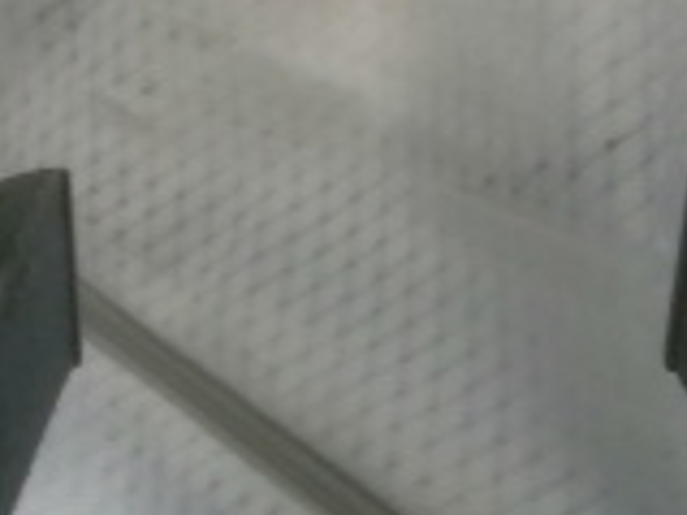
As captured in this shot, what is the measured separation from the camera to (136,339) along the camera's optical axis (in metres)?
0.20

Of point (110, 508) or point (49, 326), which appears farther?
point (110, 508)

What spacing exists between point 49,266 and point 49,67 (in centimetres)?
13.7

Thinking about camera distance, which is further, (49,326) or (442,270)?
(442,270)

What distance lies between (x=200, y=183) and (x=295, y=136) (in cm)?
2.4

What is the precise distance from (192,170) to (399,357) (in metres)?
0.06

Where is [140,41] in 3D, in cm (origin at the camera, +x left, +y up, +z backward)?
(4.6, 4.9, -20.9)

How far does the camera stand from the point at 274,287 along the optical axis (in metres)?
0.20

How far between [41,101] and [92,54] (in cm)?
1.7

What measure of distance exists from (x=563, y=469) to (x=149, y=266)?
0.311 feet

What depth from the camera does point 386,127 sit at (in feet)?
0.64

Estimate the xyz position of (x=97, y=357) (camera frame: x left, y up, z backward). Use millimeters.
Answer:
(54, -21, -205)

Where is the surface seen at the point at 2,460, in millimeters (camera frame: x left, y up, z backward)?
(29, -17, -79)

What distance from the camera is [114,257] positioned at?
20.9cm

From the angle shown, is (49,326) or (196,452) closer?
(49,326)

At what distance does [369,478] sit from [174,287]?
58mm

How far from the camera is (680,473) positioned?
0.555 feet

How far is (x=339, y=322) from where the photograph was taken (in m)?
0.19

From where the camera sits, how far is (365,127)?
7.71 inches

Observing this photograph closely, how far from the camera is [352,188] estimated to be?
0.645ft

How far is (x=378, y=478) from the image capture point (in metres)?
0.18
